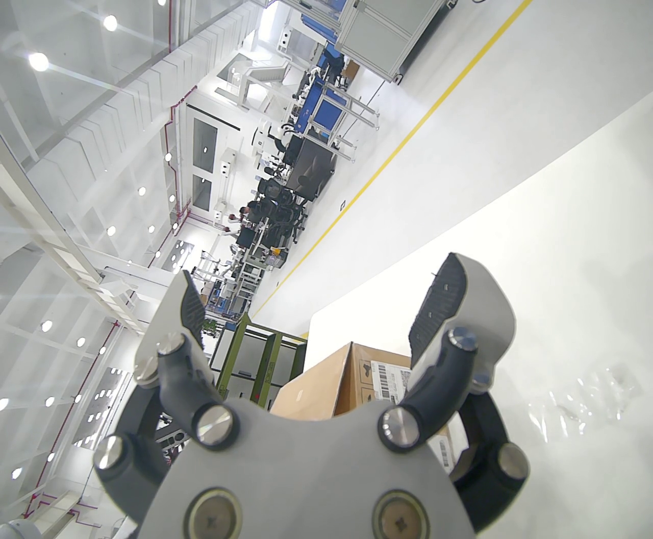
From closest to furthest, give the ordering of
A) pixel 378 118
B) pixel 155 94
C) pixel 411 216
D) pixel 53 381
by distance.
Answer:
pixel 411 216, pixel 378 118, pixel 155 94, pixel 53 381

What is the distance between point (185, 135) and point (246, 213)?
294.9 cm

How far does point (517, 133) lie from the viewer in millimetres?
1127

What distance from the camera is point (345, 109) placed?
117.29 inches

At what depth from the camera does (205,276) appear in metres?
5.569

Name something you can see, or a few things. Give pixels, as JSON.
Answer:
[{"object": "box", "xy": [326, 382]}]

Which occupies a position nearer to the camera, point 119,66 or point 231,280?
point 119,66

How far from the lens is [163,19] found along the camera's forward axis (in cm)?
361.9

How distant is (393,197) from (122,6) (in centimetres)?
440.4

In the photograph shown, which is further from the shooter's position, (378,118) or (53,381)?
(53,381)

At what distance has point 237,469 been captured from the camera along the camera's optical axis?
48mm

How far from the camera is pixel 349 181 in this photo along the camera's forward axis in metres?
3.230

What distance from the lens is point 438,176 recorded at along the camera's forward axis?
1.593 metres

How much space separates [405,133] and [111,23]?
13.405 feet

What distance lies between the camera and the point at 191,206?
18.916 feet

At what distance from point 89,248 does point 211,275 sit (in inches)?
88.33

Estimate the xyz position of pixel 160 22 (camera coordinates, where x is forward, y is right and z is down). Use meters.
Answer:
(3.594, -2.509, -3.806)

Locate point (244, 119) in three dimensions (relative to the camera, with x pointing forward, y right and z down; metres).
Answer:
(5.315, -1.605, -3.056)
